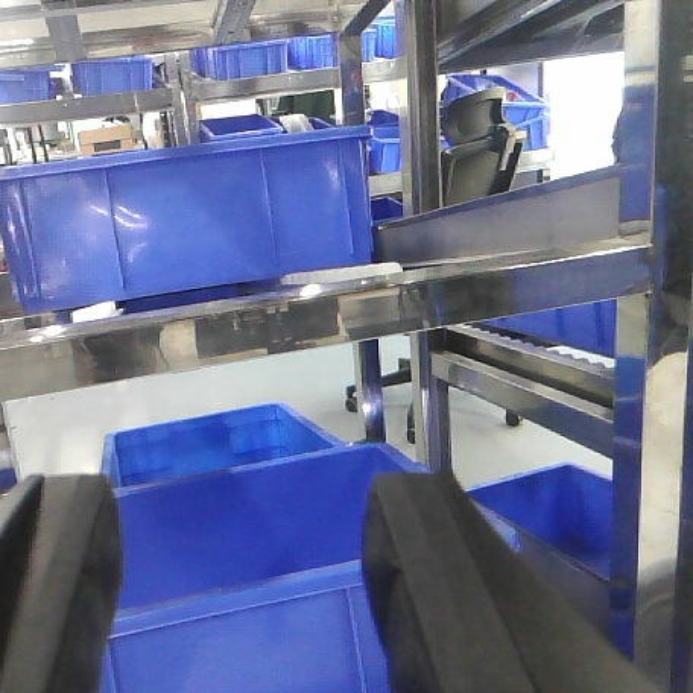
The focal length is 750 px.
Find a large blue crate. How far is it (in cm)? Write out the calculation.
Pixel: (155, 221)
Edges: (5, 242), (369, 198)
Size in pixels = sqrt((369 - 5)**2 + (242 - 198)**2) = 367 px
Actual size ~ 43.6 cm
Distance = focal length * actual size / size in pixels = 750 * 43.6 / 367 = 89.1 cm
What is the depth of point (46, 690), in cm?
7.7
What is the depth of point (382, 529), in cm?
10.1
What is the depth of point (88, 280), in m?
0.895
